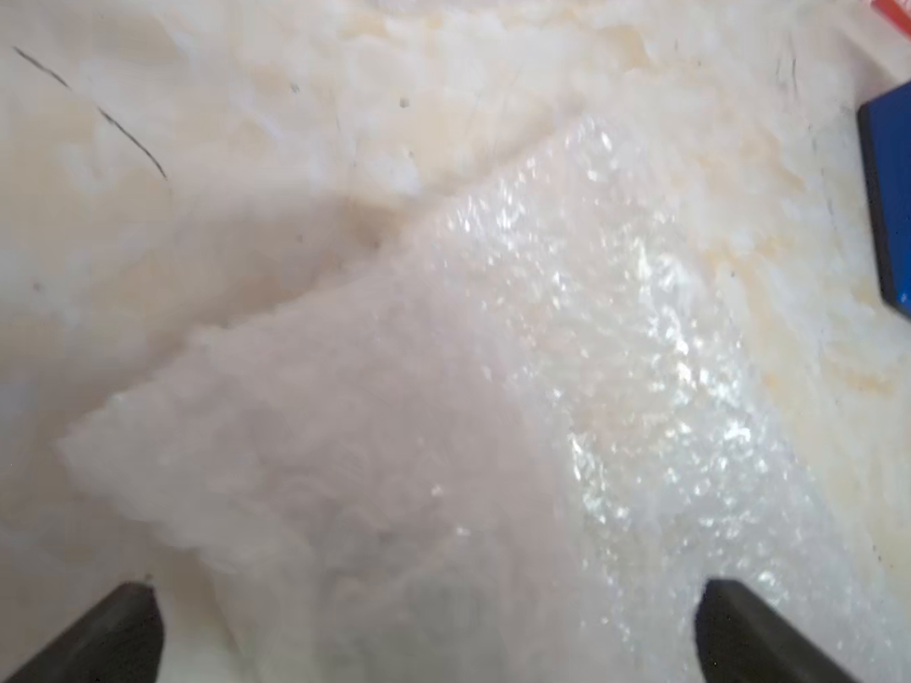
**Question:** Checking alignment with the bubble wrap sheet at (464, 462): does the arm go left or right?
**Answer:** right

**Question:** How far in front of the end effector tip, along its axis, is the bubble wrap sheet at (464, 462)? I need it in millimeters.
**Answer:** 75 mm

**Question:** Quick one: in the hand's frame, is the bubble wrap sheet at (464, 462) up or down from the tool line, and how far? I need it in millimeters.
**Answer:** 39 mm down

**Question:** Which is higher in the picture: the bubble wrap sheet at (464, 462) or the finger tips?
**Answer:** the bubble wrap sheet at (464, 462)

